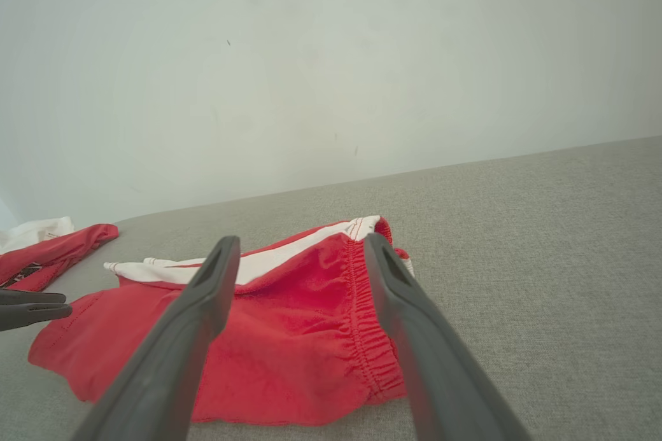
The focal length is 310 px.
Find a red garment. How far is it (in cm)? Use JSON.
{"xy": [22, 270], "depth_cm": 42.0}
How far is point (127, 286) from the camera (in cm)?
32.5
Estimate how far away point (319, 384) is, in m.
0.163
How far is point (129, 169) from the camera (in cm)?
76.5
